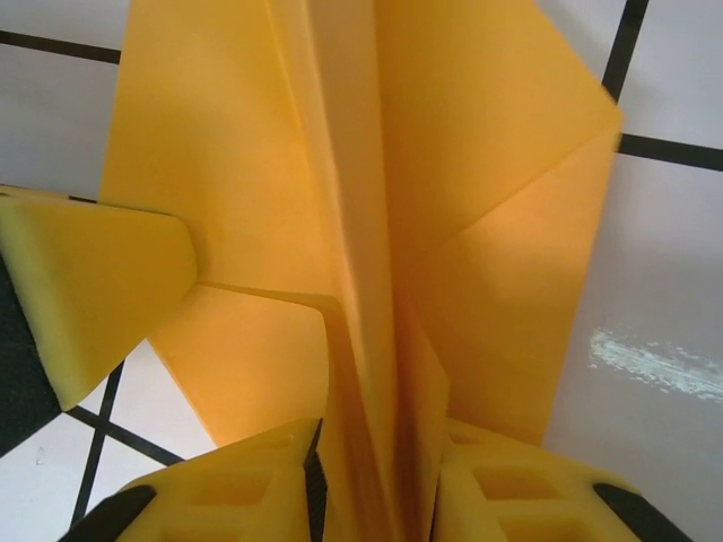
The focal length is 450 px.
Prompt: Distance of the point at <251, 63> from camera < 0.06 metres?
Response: No

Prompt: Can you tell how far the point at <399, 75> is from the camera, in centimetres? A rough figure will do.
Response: ~9 centimetres

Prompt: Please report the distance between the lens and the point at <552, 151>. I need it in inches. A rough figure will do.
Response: ~3 inches

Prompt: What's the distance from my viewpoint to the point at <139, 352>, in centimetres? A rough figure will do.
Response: ~12 centimetres

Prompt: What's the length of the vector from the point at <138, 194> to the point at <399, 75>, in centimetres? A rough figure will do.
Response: ~7 centimetres

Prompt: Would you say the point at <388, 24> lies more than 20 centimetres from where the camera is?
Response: No

